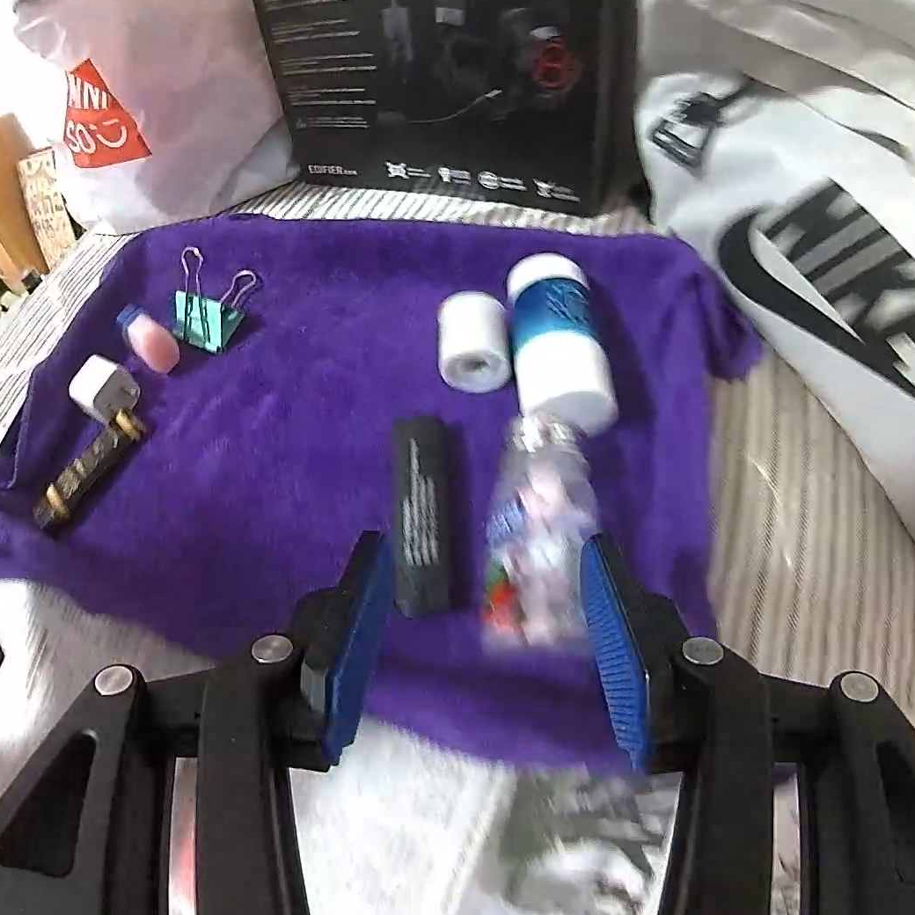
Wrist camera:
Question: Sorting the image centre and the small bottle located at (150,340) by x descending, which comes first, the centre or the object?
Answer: the centre

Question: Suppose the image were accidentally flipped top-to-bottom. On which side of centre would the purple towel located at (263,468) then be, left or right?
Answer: left

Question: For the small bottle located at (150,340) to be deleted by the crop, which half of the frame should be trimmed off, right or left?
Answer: left

